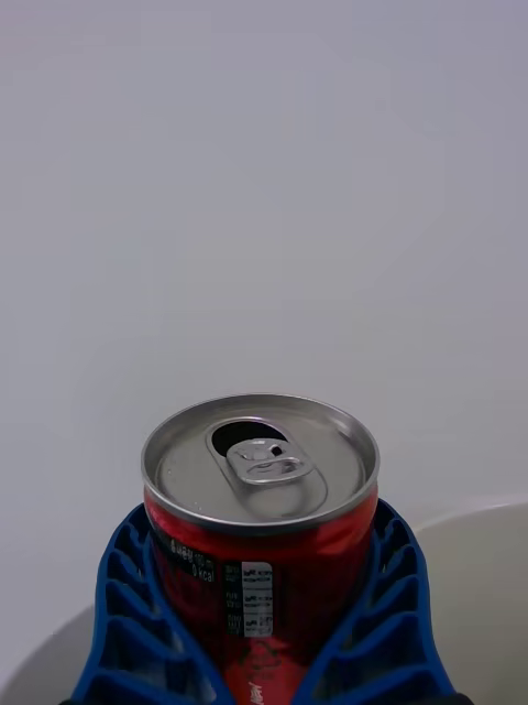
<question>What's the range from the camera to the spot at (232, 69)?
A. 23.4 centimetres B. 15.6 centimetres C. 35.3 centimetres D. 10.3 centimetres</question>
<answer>C. 35.3 centimetres</answer>
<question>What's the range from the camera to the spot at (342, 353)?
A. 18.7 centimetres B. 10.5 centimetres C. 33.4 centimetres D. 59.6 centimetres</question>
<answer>C. 33.4 centimetres</answer>
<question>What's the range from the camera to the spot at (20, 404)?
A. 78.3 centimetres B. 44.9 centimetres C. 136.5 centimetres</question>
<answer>B. 44.9 centimetres</answer>
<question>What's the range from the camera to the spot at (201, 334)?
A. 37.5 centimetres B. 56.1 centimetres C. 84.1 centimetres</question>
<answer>A. 37.5 centimetres</answer>
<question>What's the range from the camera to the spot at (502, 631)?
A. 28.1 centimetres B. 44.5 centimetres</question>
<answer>A. 28.1 centimetres</answer>
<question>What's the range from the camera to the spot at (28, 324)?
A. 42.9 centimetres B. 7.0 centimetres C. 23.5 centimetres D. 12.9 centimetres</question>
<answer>A. 42.9 centimetres</answer>
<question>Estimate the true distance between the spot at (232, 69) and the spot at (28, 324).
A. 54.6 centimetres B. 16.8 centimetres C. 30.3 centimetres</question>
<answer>C. 30.3 centimetres</answer>
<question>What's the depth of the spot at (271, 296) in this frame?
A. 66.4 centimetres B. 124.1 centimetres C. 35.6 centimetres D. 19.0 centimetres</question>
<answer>C. 35.6 centimetres</answer>
